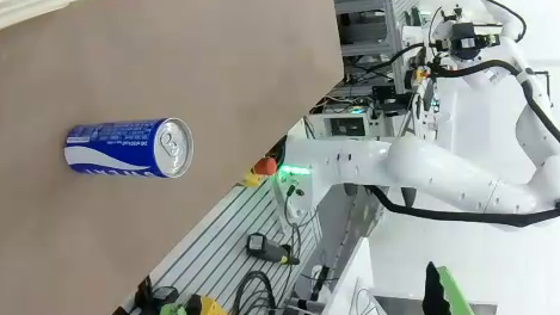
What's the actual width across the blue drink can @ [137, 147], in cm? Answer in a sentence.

The true width of the blue drink can @ [137, 147] is 4.6 cm.

